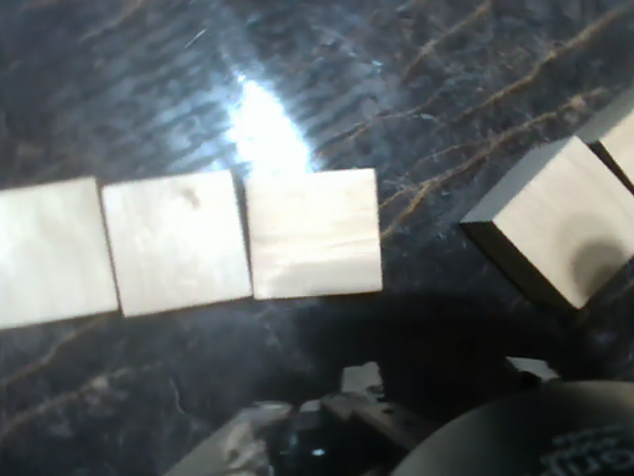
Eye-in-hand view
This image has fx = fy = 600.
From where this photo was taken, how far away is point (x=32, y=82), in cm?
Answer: ~27.1 centimeters.
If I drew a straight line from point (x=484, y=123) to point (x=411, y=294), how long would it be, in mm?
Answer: ~88 millimeters.
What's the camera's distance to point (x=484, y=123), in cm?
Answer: ~28.1 centimeters.
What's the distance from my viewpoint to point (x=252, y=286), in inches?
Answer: ~9.1 inches.
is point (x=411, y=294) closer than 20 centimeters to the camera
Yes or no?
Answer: No.
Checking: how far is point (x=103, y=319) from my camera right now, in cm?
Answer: ~27.5 centimeters.
